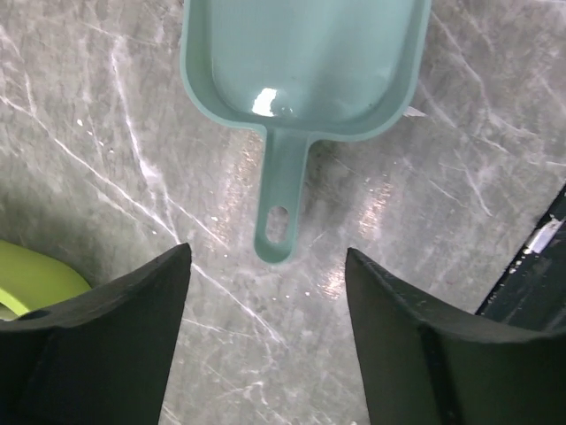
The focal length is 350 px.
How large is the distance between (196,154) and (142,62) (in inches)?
2.79

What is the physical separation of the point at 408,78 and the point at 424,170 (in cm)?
6.0

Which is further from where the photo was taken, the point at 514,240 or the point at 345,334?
the point at 345,334

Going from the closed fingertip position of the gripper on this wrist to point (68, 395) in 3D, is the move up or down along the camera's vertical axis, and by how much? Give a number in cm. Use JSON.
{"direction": "down", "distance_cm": 1.7}

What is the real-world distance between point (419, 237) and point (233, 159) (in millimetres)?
143

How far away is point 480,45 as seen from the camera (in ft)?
0.688

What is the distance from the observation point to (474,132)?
22.3 cm

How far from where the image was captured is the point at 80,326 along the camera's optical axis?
2.82 inches

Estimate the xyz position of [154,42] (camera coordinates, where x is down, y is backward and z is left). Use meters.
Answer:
(-0.116, -0.230, 0.085)

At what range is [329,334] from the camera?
0.273 m

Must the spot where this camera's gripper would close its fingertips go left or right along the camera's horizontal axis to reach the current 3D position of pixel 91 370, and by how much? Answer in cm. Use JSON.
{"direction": "left", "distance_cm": 3.5}

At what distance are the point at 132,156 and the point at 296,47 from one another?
0.139 m

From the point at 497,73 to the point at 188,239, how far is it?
237 millimetres

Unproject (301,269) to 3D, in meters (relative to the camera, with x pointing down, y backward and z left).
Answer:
(0.041, -0.261, -0.015)

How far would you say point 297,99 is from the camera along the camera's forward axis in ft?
0.753

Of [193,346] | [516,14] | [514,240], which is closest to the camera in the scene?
[516,14]

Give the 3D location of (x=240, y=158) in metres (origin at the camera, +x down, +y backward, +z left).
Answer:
(-0.039, -0.244, 0.029)

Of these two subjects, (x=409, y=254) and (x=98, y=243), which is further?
(x=98, y=243)

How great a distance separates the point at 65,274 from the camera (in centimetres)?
25.7

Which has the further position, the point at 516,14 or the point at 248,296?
the point at 248,296

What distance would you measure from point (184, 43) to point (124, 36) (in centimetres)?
4.6

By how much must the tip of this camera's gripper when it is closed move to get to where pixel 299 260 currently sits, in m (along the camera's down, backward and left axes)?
(0.017, -0.110, -0.019)

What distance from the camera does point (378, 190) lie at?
23.9 centimetres

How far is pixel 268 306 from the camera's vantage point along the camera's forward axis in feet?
0.892

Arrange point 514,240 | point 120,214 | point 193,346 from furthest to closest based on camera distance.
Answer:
point 193,346 > point 120,214 > point 514,240

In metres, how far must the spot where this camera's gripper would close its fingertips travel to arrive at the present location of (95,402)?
0.085

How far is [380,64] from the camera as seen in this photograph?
219mm
